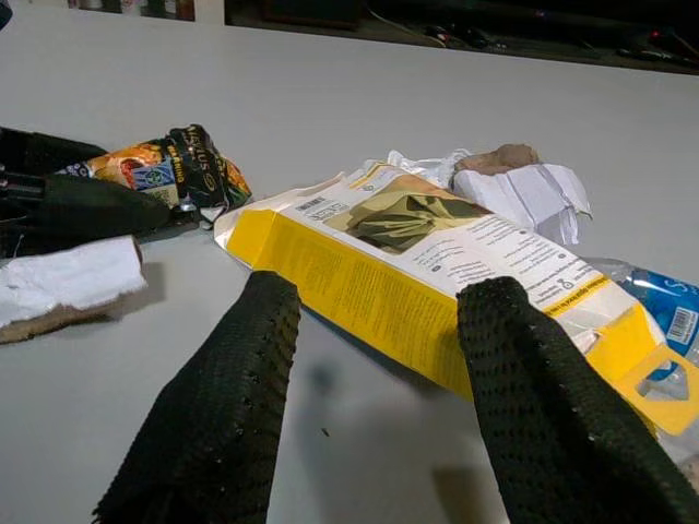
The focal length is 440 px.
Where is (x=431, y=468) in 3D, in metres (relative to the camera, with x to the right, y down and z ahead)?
(0.031, 0.078, 0.163)

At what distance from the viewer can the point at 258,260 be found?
22.7 centimetres

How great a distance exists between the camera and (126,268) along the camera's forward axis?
192 millimetres

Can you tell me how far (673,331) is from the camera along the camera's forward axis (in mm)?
194

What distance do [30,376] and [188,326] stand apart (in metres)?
0.06

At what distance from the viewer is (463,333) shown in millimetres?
103

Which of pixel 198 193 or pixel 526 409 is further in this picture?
pixel 198 193

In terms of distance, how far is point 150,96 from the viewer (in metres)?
0.38

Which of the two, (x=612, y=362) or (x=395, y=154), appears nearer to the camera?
(x=612, y=362)

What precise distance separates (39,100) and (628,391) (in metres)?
0.41

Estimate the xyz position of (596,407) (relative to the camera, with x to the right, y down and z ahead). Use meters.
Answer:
(0.035, 0.021, 0.061)

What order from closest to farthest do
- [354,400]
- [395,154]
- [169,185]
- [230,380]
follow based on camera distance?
1. [230,380]
2. [354,400]
3. [169,185]
4. [395,154]

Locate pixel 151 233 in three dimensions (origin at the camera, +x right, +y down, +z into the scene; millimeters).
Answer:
(-107, -13, 242)

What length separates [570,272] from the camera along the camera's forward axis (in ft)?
0.56

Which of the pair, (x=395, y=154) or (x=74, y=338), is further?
(x=395, y=154)

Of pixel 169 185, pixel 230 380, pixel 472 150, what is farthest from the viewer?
pixel 472 150

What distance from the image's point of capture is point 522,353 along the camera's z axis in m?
0.07

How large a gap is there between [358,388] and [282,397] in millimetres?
107

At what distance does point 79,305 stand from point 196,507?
158mm

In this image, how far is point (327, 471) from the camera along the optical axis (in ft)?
0.51

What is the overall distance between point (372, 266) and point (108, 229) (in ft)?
0.41

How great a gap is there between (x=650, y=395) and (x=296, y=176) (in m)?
0.24

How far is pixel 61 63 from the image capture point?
1.320 ft
